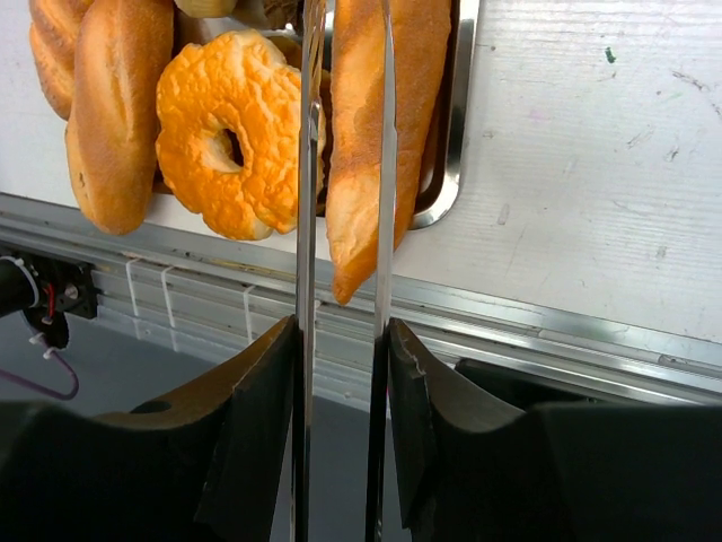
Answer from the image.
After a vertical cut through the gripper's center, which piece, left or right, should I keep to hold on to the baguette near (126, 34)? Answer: Left.
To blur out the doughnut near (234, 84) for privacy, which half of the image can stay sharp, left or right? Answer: Right.
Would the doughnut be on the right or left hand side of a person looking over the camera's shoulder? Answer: Left.
